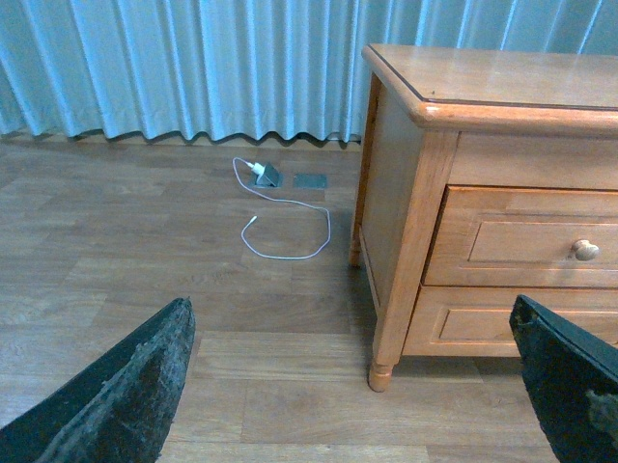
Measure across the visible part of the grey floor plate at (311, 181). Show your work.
Physical size ~ 11.9 cm
Edge pixels: (293, 180), (326, 182)
Apparent size = sqrt((326 - 293)**2 + (182 - 180)**2) = 33 px
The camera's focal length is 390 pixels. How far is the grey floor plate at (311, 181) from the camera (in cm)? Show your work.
Depth = focal length * physical size / apparent size = 390 * 11.9 / 33 = 140.6 cm
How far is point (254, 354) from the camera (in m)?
0.754
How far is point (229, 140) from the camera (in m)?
1.722
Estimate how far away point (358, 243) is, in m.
0.949
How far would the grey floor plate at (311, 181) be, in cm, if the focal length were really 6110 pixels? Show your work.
Depth = focal length * physical size / apparent size = 6110 * 11.9 / 33 = 2203.3 cm
